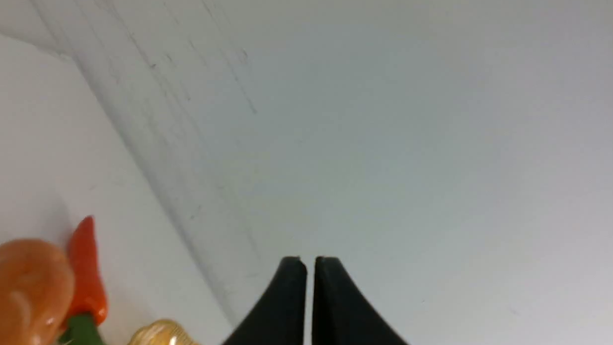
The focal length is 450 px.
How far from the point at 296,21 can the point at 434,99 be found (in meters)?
0.200

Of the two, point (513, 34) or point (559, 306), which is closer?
point (513, 34)

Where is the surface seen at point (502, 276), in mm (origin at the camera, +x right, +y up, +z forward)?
(280, -149, 644)

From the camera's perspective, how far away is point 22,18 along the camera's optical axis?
2.023 ft

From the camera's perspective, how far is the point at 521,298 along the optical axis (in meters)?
0.653

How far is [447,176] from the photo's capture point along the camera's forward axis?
60.5 centimetres

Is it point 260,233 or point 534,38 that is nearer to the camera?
point 534,38

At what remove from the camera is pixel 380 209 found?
62.7 cm

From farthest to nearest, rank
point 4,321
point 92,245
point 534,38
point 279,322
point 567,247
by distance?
1. point 567,247
2. point 534,38
3. point 92,245
4. point 4,321
5. point 279,322

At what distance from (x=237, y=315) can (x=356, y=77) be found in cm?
41.6

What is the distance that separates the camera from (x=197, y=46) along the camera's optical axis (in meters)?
0.584

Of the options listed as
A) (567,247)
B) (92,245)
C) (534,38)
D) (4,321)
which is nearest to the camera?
(4,321)

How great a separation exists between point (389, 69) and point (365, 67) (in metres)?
0.030

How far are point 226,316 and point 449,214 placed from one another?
0.397 metres

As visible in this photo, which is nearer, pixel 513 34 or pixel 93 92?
pixel 513 34

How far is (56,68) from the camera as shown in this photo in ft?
2.091

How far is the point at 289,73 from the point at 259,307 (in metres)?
0.516

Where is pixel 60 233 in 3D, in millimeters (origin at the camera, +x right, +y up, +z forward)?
(-247, -62, 451)

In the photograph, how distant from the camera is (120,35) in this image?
599 mm

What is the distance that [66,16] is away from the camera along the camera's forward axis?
1.975ft

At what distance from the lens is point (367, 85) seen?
575 millimetres

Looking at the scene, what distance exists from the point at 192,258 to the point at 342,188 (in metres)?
0.255

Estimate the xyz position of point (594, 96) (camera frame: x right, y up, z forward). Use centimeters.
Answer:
(35.3, 9.4, 55.5)
